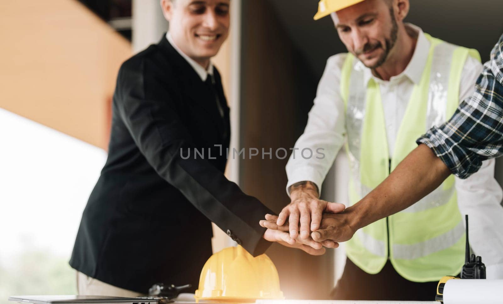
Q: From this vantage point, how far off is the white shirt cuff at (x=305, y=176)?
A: 2.17 meters
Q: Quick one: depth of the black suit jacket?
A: 2.15 meters
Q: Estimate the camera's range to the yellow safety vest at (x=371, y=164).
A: 2.18 meters
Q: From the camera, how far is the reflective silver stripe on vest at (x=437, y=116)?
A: 2.14 meters
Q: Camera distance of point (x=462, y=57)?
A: 2.16 meters
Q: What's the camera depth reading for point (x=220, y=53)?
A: 2.36 meters
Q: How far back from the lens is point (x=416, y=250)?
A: 2.14 meters
